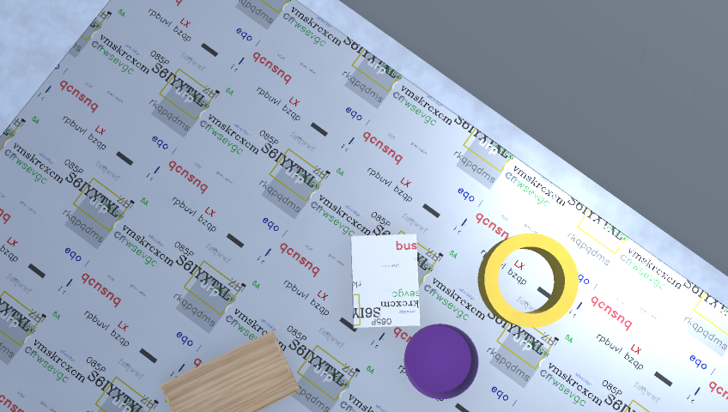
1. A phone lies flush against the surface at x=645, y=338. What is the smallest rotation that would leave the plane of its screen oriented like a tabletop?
0°
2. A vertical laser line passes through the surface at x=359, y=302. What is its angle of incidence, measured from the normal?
0°
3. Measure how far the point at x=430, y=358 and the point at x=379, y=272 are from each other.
5in
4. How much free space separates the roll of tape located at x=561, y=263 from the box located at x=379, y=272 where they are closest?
3in
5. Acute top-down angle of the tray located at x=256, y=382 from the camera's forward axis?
61°
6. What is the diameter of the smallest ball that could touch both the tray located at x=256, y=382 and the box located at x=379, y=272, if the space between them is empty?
3in
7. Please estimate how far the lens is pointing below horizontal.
84°
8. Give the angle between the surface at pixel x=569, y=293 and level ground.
0°
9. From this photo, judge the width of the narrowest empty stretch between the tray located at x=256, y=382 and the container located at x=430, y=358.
5in
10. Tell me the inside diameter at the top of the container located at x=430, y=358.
3in
